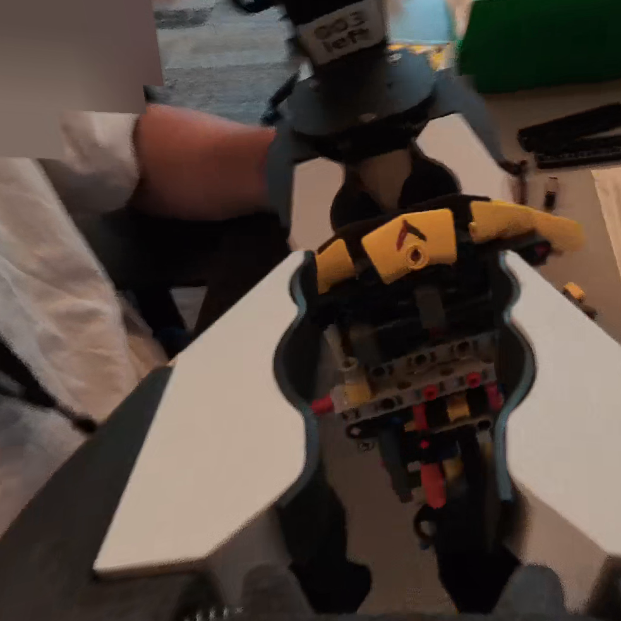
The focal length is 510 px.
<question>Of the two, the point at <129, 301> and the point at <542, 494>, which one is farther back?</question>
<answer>point at <129, 301></answer>
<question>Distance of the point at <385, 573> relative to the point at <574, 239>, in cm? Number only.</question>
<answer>23.5</answer>
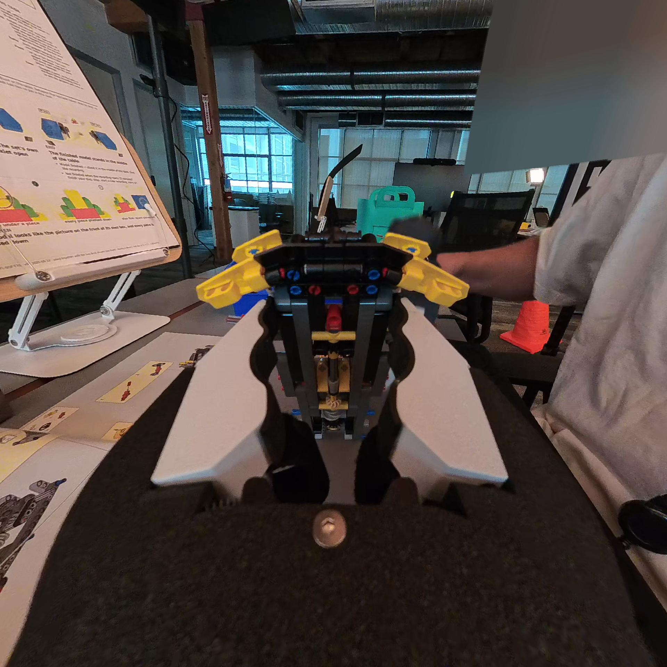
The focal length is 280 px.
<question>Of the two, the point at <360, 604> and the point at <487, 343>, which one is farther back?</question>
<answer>point at <487, 343></answer>
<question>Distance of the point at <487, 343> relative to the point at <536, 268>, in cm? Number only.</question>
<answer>195.1</answer>
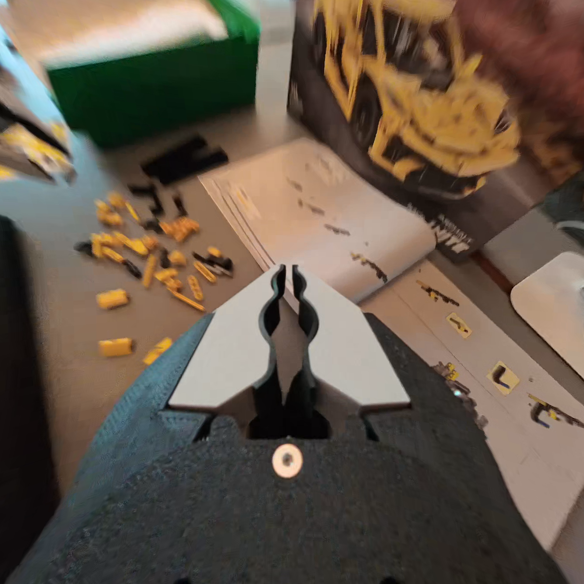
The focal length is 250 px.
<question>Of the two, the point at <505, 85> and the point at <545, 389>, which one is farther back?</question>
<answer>point at <545, 389></answer>
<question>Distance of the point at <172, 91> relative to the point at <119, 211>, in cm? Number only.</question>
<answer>19.1</answer>
